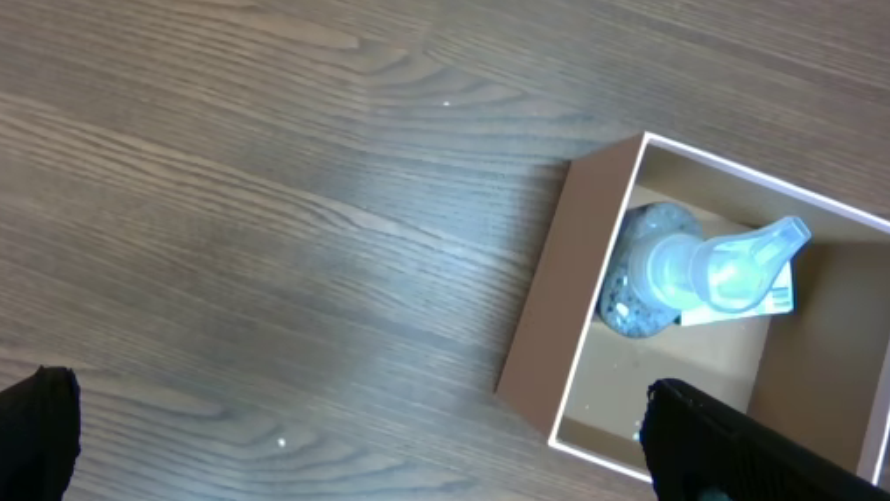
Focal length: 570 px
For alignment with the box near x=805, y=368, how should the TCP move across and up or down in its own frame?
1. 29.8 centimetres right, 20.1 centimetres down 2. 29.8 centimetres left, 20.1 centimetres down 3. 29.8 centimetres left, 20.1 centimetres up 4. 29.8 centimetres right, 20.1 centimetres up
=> 1. 29.8 centimetres right, 20.1 centimetres down
